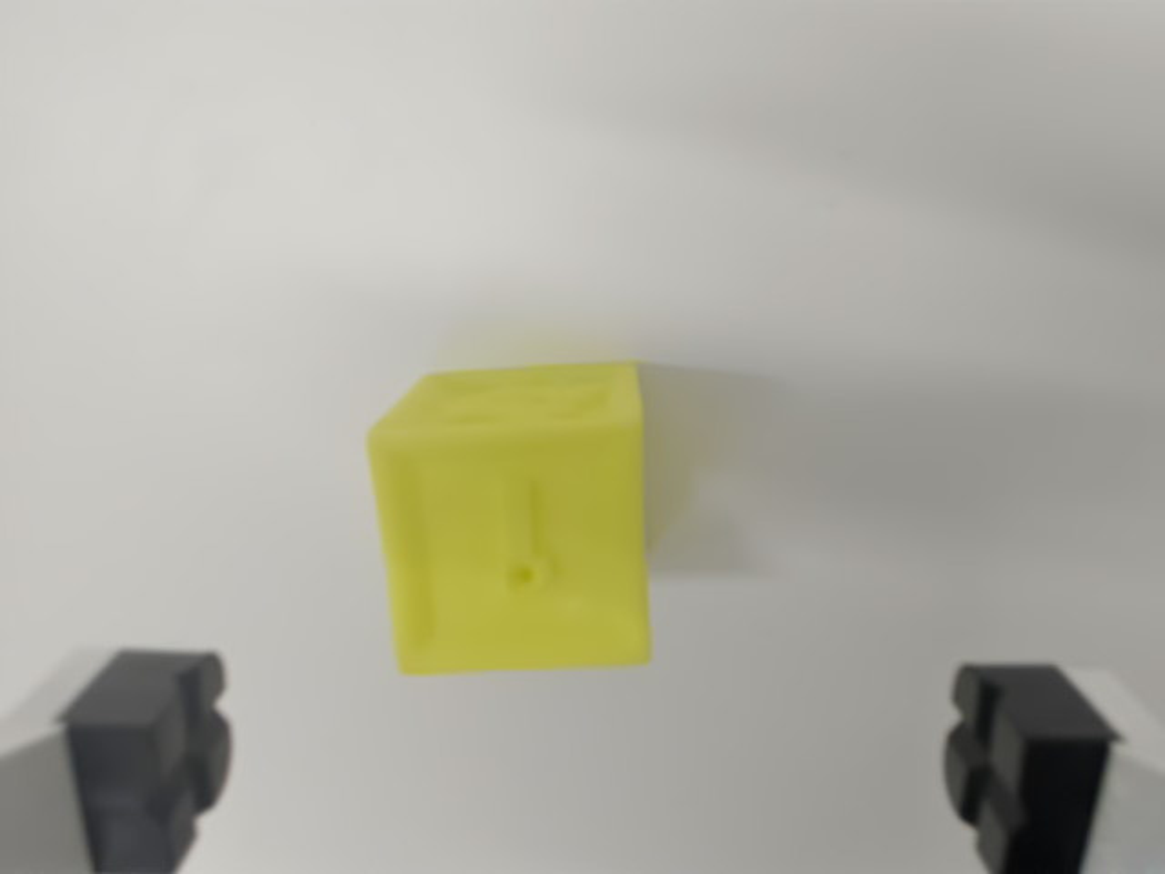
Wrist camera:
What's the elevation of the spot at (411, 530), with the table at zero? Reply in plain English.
It's 4.8 cm up.
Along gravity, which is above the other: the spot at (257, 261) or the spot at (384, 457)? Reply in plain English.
The spot at (384, 457) is higher.
